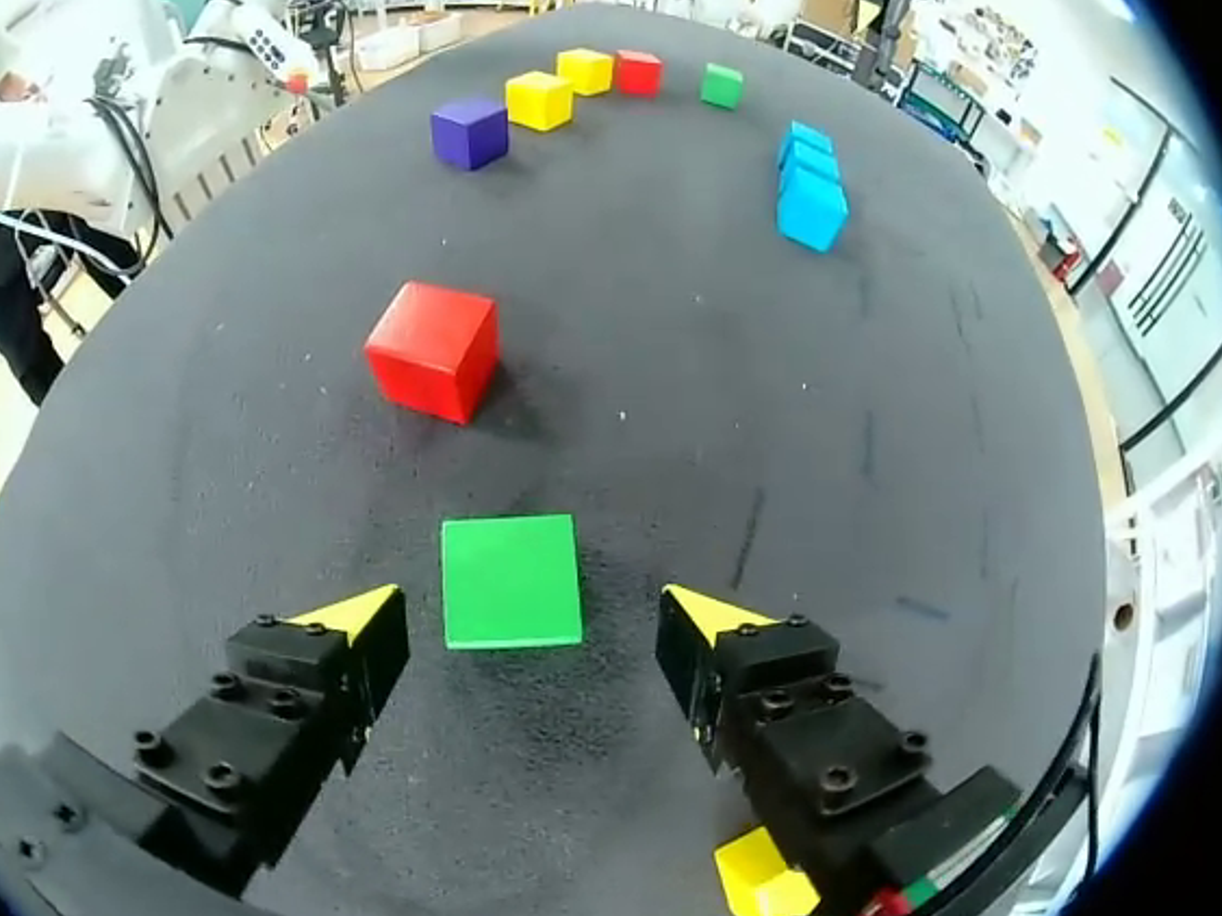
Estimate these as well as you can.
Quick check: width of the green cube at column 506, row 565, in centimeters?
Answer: around 2.9 cm
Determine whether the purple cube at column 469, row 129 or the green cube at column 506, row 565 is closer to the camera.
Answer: the green cube
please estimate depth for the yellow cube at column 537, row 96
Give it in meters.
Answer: around 0.218 m
